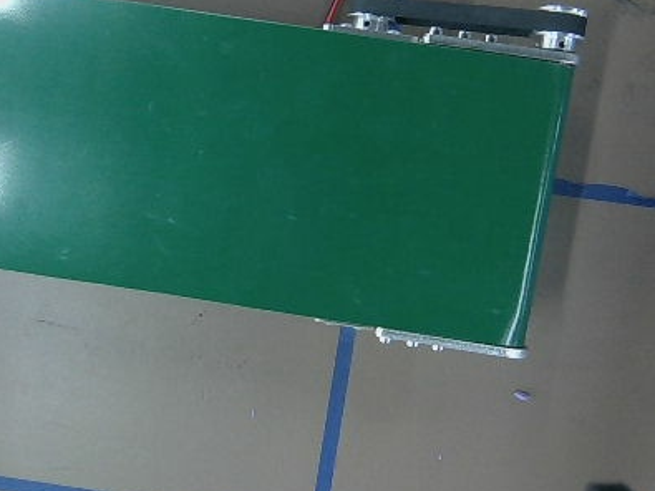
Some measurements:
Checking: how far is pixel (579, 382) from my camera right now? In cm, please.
48.6 centimeters
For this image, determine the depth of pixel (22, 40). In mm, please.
385 millimeters
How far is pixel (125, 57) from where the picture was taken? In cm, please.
38.7 centimeters
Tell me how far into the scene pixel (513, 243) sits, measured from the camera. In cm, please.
40.2 centimeters
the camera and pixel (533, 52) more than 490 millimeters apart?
No
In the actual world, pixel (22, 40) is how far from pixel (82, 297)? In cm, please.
16.5 centimeters
